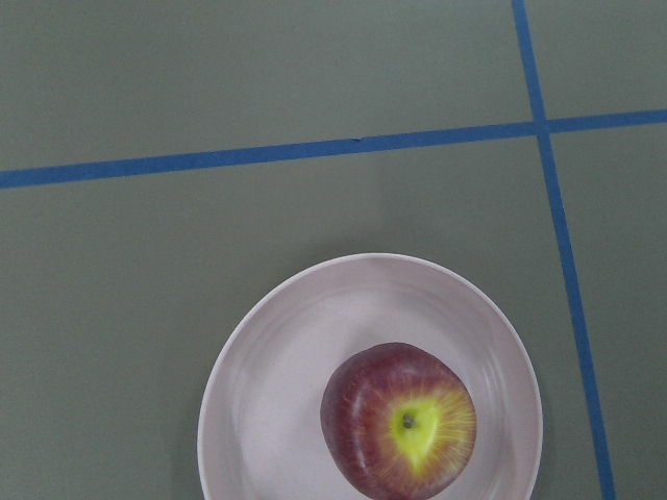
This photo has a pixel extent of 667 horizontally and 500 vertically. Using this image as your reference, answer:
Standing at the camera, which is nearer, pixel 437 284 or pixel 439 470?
pixel 439 470

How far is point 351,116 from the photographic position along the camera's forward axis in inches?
12.26

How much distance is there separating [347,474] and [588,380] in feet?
0.61

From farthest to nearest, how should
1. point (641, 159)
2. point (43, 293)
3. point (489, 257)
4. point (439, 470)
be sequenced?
point (641, 159)
point (489, 257)
point (43, 293)
point (439, 470)

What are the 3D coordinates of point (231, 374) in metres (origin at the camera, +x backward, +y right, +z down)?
(-0.269, -0.057, 0.068)

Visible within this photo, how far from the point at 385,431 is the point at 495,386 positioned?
10.6 centimetres

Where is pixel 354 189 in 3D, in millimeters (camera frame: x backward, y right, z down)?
(-307, 14, -40)

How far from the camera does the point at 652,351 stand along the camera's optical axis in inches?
13.00

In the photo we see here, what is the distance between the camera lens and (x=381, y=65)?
318 millimetres

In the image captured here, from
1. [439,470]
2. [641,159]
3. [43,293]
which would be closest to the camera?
[439,470]

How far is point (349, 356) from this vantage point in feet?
0.96

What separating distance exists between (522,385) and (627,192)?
16.1 centimetres

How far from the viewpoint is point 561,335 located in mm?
320

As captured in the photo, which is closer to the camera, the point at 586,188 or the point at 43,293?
the point at 43,293

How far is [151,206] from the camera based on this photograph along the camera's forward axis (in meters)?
0.29

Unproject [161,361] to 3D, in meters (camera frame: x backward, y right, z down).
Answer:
(-0.279, -0.099, 0.063)

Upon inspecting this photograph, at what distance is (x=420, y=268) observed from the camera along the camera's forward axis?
28.6 centimetres

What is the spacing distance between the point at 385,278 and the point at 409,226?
0.141 ft

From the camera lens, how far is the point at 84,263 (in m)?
0.28

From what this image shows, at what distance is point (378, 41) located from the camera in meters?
0.32

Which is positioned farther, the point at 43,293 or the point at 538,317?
the point at 538,317

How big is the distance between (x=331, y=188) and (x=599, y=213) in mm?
188

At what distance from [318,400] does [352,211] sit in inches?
4.61
